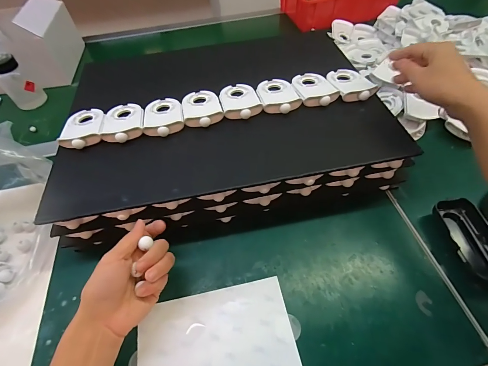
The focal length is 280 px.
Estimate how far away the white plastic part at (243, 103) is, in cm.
43.0
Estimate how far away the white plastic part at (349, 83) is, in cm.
44.3
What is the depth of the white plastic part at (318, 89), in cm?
44.0
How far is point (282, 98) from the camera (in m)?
0.425
